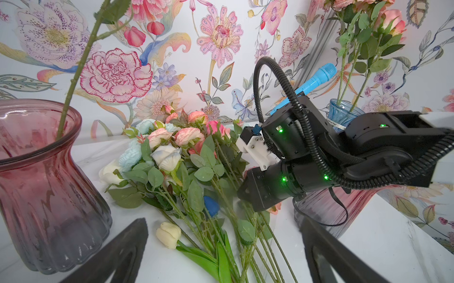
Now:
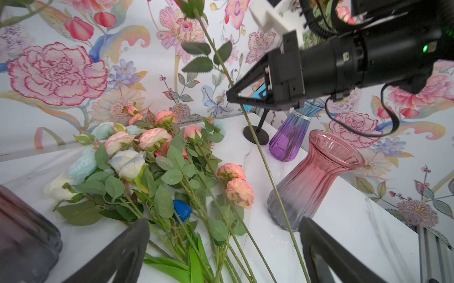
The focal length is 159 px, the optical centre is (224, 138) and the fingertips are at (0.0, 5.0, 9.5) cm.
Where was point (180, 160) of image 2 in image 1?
[211, 159]
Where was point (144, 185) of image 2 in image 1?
[179, 179]
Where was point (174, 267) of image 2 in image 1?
[204, 258]
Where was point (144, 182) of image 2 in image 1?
[179, 176]
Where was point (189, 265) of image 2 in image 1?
[217, 258]
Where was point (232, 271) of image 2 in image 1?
[257, 272]
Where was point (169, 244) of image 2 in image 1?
[199, 236]
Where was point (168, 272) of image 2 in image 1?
[198, 261]
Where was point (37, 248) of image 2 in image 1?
[96, 220]
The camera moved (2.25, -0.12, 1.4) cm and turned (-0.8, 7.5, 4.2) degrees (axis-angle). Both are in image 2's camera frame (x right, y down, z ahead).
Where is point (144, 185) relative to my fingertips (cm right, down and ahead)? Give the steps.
In image 1: (179, 179)
Lens distortion: small
Without the rotation = (179, 179) rotated by (0.8, -7.5, -4.2) degrees = (159, 183)
Disparity in x = 159 − 144 = 15 px
Pixels from centre = 159 − 224 = -65 px
Depth = (focal length × move right − pixels from centre × move ahead) / disparity = (159 × 2.25 − (-65) × 1.4) / 15 = (357.75 − (-91)) / 15 = 448.75 / 15 = 29.9 cm
Right of the camera ≈ -15.1 cm
Down from the camera ≈ 8.5 cm
From the fingertips = (right, down, depth) − fingertips = (-15.1, 8.5, 29.9) − (0.0, 5.0, 9.5) = (-15.1, 3.5, 20.4) cm
Is that point where the fingertips would close? no
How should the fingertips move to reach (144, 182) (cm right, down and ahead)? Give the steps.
In image 1: (179, 176)
Lens distortion: small
Without the rotation = (179, 176) rotated by (0.8, -7.5, -4.2) degrees = (159, 179)
Disparity in x = 159 − 144 = 15 px
Pixels from centre = 159 − 224 = -65 px
Depth = (focal length × move right − pixels from centre × move ahead) / disparity = (159 × 2.25 − (-65) × 1.4) / 15 = (357.75 − (-91)) / 15 = 448.75 / 15 = 29.9 cm
Right of the camera ≈ -15.0 cm
Down from the camera ≈ 7.9 cm
From the fingertips = (right, down, depth) − fingertips = (-15.0, 7.9, 29.9) − (0.0, 5.0, 9.5) = (-15.0, 2.9, 20.4) cm
Is that point where the fingertips would close? no
